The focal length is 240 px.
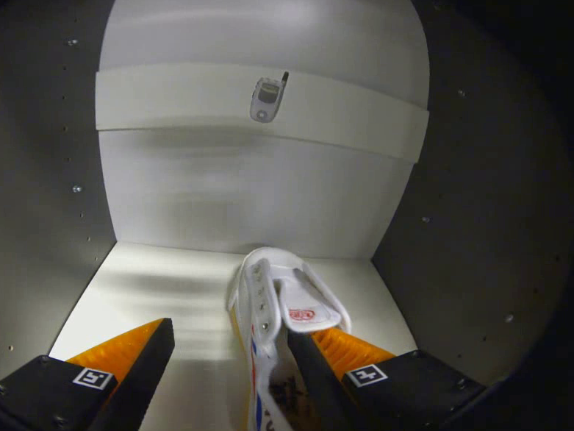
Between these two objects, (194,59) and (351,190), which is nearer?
(194,59)

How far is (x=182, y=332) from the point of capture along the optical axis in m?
0.170

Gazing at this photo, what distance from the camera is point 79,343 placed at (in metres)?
0.116

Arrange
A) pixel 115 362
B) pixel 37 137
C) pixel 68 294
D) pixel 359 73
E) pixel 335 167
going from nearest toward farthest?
pixel 115 362, pixel 37 137, pixel 68 294, pixel 359 73, pixel 335 167

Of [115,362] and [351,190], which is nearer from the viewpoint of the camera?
[115,362]

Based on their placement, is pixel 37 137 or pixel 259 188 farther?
pixel 259 188

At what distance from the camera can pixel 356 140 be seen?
22.3cm

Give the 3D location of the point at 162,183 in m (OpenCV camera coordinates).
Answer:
(-0.121, -0.037, 0.213)

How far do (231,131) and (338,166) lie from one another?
0.111 metres

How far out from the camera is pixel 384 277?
0.289m

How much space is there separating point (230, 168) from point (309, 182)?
8.0cm

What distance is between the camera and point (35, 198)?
0.316 feet

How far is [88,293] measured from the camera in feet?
0.547

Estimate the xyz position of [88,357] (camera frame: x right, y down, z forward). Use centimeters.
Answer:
(-8.5, 7.6, 6.2)

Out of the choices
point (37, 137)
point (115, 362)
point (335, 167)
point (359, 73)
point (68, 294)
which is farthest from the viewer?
point (335, 167)

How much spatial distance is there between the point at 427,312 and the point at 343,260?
0.149 metres

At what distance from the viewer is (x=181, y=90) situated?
0.544 feet

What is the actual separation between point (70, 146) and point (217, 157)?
0.449 ft

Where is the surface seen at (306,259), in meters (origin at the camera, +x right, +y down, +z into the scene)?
(0.027, 0.064, 0.302)

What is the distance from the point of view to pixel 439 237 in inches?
8.10

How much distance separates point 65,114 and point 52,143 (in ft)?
0.106

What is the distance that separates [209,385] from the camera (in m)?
0.132

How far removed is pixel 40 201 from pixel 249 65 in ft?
0.682
